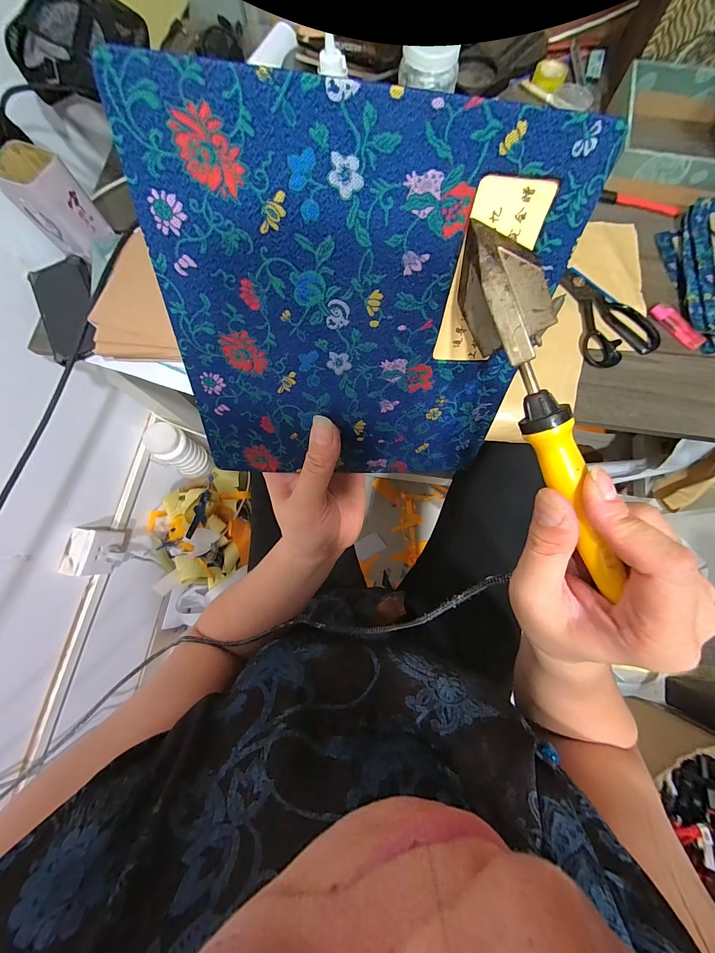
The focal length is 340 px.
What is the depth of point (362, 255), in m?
0.171
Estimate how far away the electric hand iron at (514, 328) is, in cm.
15.6
